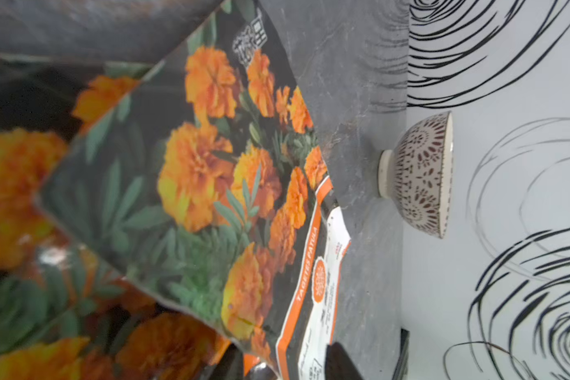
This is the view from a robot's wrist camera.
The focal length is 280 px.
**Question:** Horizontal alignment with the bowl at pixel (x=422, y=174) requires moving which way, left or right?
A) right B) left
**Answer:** A

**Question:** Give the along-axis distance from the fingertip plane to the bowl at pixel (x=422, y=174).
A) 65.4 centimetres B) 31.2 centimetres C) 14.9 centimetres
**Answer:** C

